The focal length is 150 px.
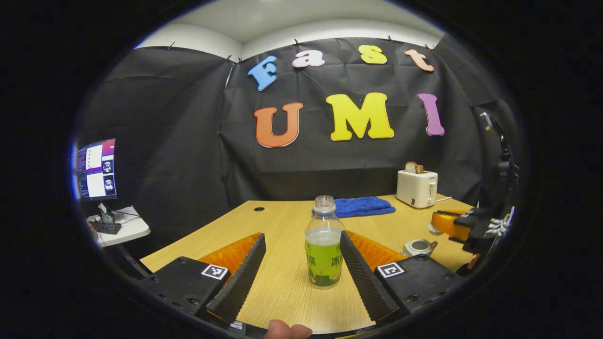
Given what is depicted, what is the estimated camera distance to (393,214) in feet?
1.44

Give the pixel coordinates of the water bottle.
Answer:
(324, 244)

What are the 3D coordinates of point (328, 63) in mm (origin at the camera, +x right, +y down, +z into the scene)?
(162, -738, 658)

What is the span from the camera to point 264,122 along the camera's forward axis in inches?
30.46

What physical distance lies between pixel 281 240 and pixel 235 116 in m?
0.84

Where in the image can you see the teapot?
[419,247]

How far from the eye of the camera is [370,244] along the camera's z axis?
0.348ft

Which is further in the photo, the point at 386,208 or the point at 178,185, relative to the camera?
the point at 178,185

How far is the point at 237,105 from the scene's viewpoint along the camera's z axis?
0.82 m

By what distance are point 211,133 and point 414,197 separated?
3.655 ft

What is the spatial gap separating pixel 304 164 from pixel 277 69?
28.60 inches

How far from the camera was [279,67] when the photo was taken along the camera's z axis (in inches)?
29.29

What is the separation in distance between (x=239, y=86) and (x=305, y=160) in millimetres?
761

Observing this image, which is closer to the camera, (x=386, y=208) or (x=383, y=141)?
(x=386, y=208)

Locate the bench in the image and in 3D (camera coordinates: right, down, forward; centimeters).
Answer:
(282, 277), at (-3.5, 22.5, 21.8)

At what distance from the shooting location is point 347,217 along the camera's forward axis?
0.48 meters

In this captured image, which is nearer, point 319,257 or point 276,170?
point 319,257

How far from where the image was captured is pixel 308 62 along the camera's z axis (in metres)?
0.69

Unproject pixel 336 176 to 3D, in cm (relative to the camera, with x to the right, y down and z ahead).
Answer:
(16.2, 2.1, 68.5)

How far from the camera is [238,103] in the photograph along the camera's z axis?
81.8 cm
